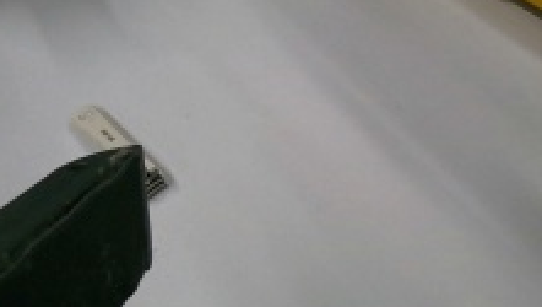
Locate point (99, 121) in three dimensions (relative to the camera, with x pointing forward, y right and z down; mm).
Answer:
(273, -81, -16)

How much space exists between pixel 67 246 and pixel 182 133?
7.68 inches

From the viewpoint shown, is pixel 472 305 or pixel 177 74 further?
pixel 177 74

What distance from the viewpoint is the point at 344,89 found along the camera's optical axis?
0.27 m

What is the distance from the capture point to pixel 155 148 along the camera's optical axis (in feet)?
0.87

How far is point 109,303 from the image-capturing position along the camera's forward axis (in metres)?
0.08

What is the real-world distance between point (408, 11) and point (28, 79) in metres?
0.22

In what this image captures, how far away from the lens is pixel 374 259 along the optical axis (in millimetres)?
205

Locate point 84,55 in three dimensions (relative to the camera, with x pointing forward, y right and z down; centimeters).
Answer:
(32.2, -10.5, -5.7)

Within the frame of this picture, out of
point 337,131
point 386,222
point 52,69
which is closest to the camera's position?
point 386,222

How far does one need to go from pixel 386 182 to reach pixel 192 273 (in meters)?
0.09

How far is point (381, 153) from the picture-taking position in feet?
0.78

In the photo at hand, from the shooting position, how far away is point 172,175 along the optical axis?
0.826 feet

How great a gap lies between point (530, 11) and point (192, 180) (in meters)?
0.21

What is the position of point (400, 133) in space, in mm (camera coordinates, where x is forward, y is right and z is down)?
(242, 60, -9)

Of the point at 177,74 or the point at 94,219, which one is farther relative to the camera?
the point at 177,74

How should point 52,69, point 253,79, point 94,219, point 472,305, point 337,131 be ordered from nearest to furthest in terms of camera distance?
point 94,219 → point 472,305 → point 337,131 → point 253,79 → point 52,69

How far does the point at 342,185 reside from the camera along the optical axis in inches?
9.07

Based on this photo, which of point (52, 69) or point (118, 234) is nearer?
point (118, 234)

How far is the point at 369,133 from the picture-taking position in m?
0.24

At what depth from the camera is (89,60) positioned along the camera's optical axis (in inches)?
12.52

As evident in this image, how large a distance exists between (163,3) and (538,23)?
0.742ft

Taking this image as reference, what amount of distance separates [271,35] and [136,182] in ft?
0.75
